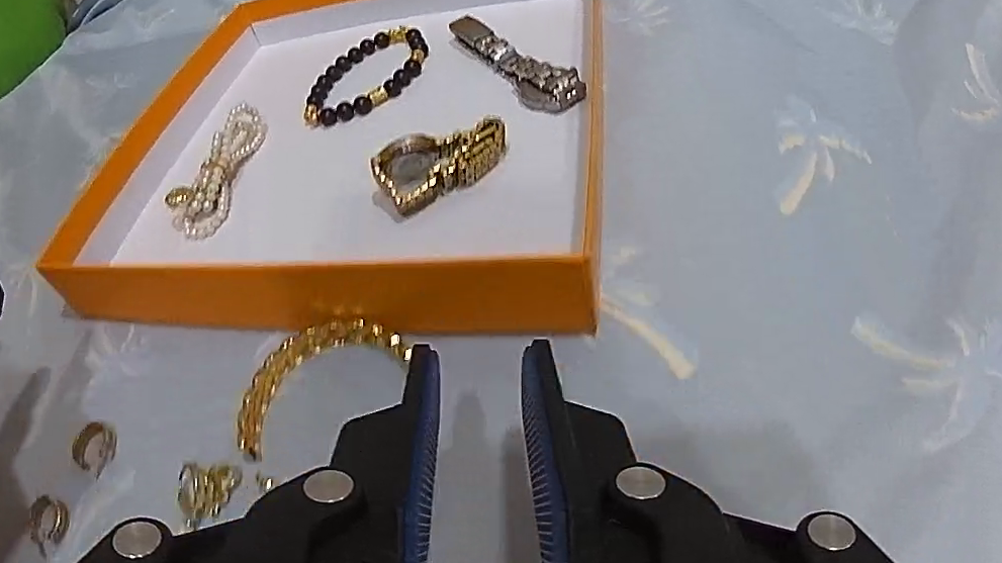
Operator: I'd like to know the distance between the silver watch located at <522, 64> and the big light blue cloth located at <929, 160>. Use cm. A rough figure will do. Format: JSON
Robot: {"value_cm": 16}
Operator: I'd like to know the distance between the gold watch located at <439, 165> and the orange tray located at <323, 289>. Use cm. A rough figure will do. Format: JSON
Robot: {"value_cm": 7}
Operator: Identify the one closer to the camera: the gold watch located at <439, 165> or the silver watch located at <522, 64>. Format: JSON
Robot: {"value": "gold watch"}
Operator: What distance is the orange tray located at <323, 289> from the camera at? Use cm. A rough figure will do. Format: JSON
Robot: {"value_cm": 17}
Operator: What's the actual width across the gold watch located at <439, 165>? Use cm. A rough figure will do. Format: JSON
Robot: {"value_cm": 2}
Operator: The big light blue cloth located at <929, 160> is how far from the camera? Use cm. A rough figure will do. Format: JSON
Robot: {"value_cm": 17}
